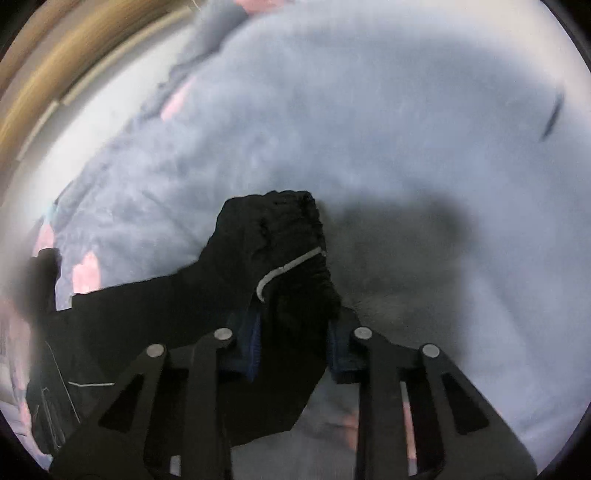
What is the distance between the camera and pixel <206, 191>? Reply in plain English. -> In this image, the depth of pixel <206, 191> is roughly 8.5 in.
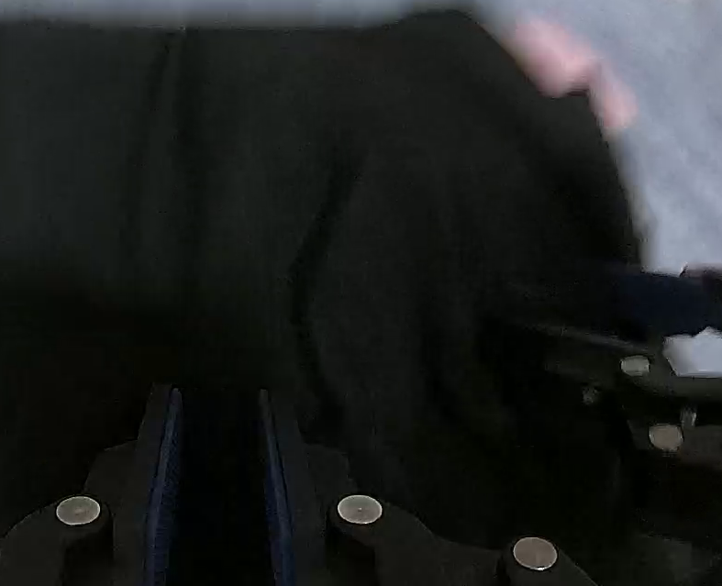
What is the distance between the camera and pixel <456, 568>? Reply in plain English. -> In this image, the depth of pixel <456, 568> is roughly 3.0 in.
